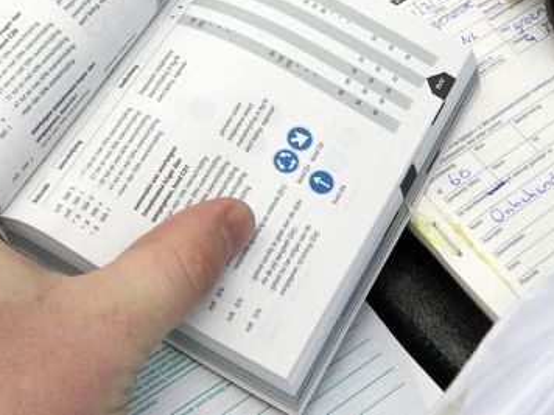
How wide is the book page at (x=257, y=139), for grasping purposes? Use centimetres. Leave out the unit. 11.1
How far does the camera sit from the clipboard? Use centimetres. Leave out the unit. 53.3
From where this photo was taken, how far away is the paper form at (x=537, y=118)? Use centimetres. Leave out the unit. 55.0
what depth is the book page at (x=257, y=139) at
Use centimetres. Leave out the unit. 52.1
